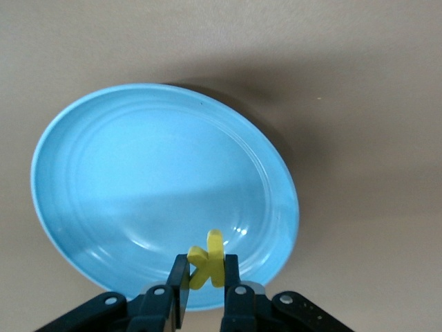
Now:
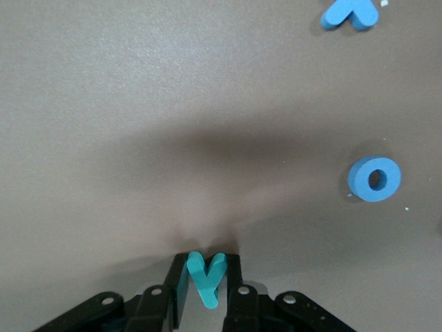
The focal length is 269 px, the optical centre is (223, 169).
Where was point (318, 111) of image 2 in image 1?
out of view
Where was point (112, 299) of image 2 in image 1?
on the gripper
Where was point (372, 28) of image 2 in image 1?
out of view
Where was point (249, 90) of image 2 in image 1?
out of view
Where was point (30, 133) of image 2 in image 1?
out of view
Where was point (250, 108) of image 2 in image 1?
out of view
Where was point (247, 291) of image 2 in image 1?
on the gripper
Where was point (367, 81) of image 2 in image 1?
out of view
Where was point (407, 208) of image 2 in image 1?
out of view
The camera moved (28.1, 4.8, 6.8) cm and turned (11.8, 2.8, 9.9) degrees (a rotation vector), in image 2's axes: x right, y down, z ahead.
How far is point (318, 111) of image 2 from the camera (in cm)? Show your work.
Match in image 1: out of view, so can't triangulate
Estimated depth ≈ 13.7 cm
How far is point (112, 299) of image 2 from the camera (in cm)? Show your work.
Match in image 1: it moves with the camera, so can't triangulate
Estimated depth ≈ 10.9 cm
